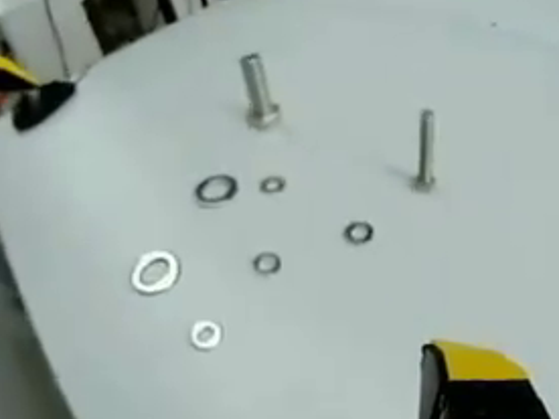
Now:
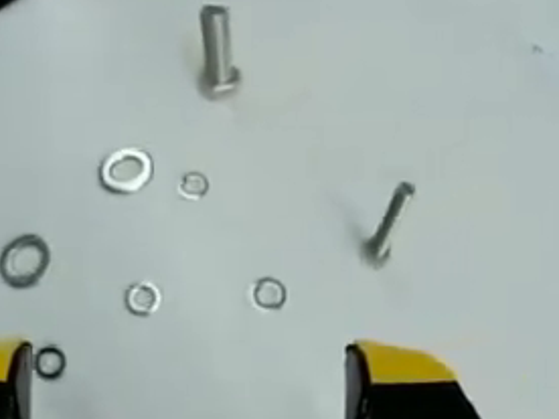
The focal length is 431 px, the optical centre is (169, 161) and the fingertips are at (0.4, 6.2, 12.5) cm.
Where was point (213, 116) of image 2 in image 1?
[268, 139]
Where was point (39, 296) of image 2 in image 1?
[176, 292]
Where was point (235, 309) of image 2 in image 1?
[337, 251]
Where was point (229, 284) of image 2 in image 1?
[326, 236]
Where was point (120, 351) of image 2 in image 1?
[259, 307]
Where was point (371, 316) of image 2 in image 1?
[437, 238]
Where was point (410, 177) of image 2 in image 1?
[430, 106]
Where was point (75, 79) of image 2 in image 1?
[146, 144]
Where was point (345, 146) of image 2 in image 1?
[375, 128]
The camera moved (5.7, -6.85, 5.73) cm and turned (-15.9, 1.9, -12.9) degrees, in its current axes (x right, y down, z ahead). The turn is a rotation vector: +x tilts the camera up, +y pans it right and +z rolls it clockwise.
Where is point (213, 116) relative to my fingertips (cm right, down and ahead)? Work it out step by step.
Same point in image 1: (268, 139)
Lens distortion: small
Corrected for the turn = (268, 139) rotated by (15.9, -1.9, 12.9) degrees = (274, 38)
Shift in y = 38 - 116 = -78 px
Pixels from centre = 38 - 161 = -123 px
Depth = (focal length * move down - pixels from centre * move ahead) / shift = (431 * (-6.85) - (-123) * 5.73) / (-78) = (-2952.35 - (-704.79)) / (-78) = -2247.56 / (-78) = 28.8 cm
Right of the camera = (x - centre x) * depth / focal length = (213 - 169) * 28.8 / 431 = 2.9 cm
Down from the camera = (y - centre y) * depth / focal length = (116 - 161) * 28.8 / 431 = -3.0 cm
From the fingertips = (right, down, depth) - fingertips = (2.9, -3.0, 28.8) - (0.4, 6.2, 12.5) = (2.5, -9.2, 16.3) cm
Between the fingers? no
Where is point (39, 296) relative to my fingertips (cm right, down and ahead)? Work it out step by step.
Same point in image 1: (176, 292)
Lens distortion: noticeable, but triangulation still works here
Corrected for the turn = (176, 292) rotated by (15.9, -1.9, 12.9) degrees = (147, 166)
Shift in y = 166 - 296 = -130 px
Pixels from centre = 166 - 161 = 5 px
Depth = (focal length * move down - pixels from centre * move ahead) / shift = (431 * (-6.85) - 5 * 5.73) / (-130) = (-2952.35 - 28.65) / (-130) = -2981 / (-130) = 22.9 cm
Right of the camera ≈ -7.4 cm
Down from the camera ≈ 7.7 cm
From the fingertips = (right, down, depth) - fingertips = (-7.4, 7.7, 22.9) - (0.4, 6.2, 12.5) = (-7.8, 1.5, 10.4) cm
Between the fingers? no
